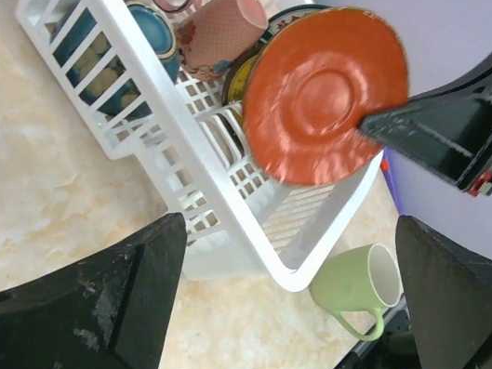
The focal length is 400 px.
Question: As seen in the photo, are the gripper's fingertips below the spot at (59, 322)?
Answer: No.

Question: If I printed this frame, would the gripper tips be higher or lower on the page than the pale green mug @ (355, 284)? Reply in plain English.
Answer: The gripper tips are higher in the frame.

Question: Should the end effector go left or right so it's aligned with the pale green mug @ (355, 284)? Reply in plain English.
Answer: Compared with the jaws, the pale green mug @ (355, 284) is off to the right.

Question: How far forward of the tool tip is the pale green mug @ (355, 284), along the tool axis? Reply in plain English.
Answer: Along the gripper's pointing direction, the pale green mug @ (355, 284) lies ahead of the fingertips by 13.5cm.

